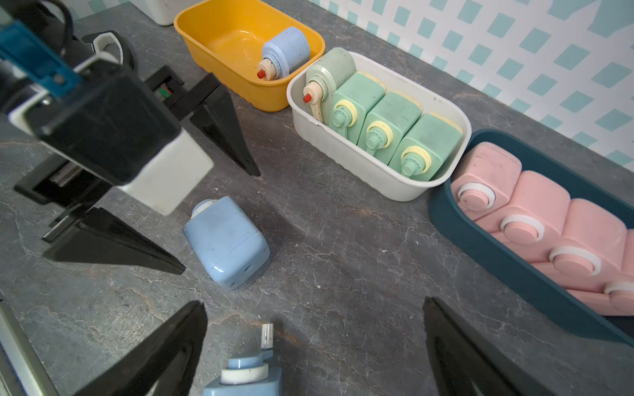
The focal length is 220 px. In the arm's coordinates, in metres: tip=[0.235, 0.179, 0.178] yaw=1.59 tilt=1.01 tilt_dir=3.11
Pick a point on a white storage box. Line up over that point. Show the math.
White storage box: at (401, 188)
Going straight down, the gripper lands at: (299, 329)
Gap right in the picture ~ 0.122 m
Gap up in the picture ~ 0.144 m
Picture right, in the arm's axes = (cos(yaw), sin(yaw)) = (cos(1.59), sin(1.59)) = (-0.019, 1.000)
Picture up, in the arm's axes = (-sin(yaw), cos(yaw)) = (-1.000, -0.019)
Move = gap right * picture right + gap up * picture up = 0.122 * (-0.019, 1.000) + 0.144 * (-1.000, -0.019) = (-0.146, 0.119) m
Goal = tip + move = (0.235, 0.179) + (-0.146, 0.119) = (0.089, 0.298) m
Distance to move = sqrt((-0.146)**2 + 0.119**2) = 0.188 m
Lined up to begin with (within 0.02 m)? 0.188 >= 0.02, so no
